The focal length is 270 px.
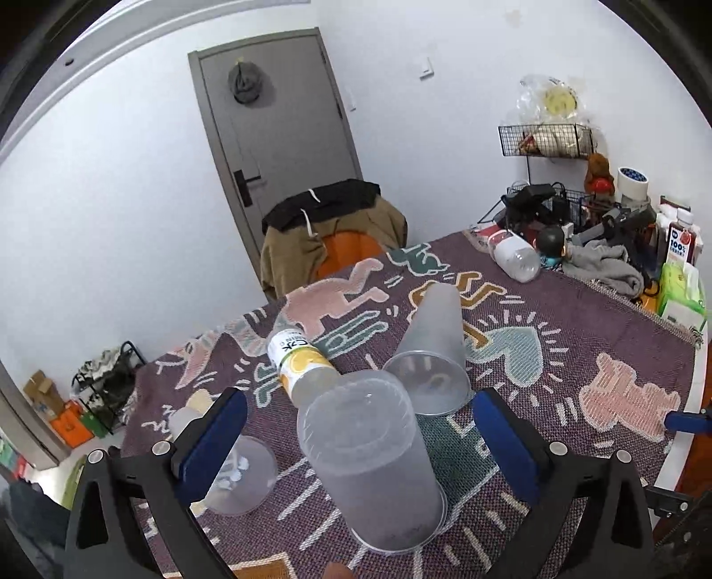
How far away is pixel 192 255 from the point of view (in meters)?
1.429

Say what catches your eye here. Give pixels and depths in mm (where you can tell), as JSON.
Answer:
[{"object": "frosted plastic cup", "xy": [372, 463], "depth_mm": 97}, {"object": "yellow-labelled bottle", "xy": [301, 361], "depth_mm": 297}, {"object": "patterned cloth", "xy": [623, 339]}]

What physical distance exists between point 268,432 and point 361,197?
941mm

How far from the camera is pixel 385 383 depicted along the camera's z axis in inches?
4.98

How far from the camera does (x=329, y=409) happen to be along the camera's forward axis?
0.120m

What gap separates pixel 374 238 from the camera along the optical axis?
41.56 inches

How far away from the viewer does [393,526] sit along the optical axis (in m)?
0.124

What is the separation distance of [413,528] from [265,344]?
15.10 inches

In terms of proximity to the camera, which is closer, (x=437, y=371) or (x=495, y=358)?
(x=437, y=371)

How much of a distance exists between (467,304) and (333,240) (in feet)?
2.569

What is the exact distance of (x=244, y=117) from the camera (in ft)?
4.050

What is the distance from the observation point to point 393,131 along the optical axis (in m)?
1.207

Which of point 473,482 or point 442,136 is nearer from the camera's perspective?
point 473,482

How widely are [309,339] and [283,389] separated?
10.7 cm

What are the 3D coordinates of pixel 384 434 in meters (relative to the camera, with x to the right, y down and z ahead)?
(0.011, 0.052, 0.106)

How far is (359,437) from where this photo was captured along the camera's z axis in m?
0.107

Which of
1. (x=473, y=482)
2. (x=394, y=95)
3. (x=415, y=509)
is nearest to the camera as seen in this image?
(x=415, y=509)

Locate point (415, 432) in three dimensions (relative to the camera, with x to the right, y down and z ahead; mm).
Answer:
(24, 52, 107)
